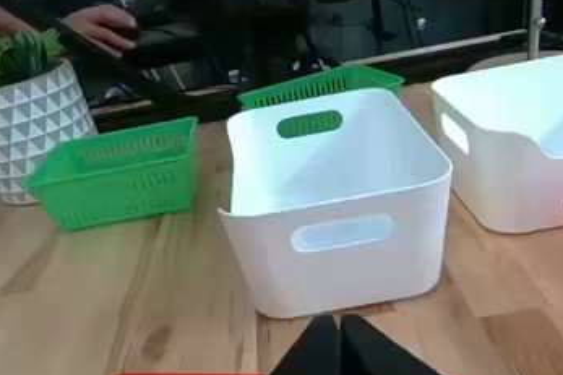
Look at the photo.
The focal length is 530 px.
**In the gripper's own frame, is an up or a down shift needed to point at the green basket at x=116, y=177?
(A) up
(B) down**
(B)

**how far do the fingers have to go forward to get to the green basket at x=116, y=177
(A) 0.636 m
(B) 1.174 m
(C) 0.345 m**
(C)

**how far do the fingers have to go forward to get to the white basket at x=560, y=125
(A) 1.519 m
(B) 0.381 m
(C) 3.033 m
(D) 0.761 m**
(B)

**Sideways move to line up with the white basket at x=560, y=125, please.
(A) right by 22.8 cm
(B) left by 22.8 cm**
(A)

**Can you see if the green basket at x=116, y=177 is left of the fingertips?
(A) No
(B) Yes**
(B)

